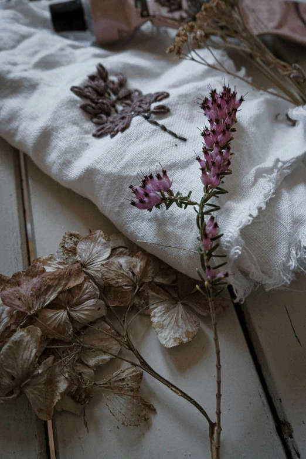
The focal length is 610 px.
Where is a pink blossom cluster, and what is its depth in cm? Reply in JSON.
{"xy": [218, 135], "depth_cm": 23.3}
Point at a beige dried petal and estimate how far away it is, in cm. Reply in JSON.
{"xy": [46, 387], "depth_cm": 22.8}
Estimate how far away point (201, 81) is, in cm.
29.7
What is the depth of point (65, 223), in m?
0.284
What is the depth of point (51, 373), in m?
0.232
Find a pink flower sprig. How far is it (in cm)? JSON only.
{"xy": [203, 208], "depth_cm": 22.4}
